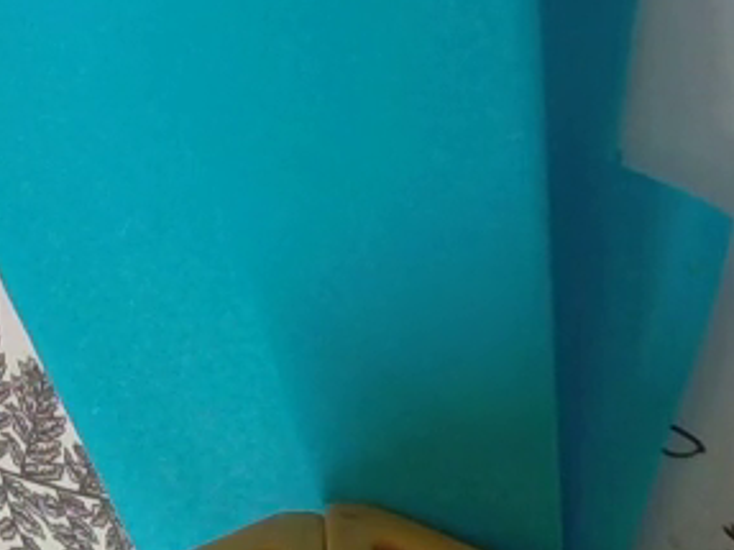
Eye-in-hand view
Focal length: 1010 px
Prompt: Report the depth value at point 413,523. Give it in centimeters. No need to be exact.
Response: 9

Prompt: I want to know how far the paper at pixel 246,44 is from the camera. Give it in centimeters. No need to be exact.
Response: 9

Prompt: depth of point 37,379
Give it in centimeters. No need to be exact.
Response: 12

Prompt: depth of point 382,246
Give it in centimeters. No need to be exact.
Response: 9

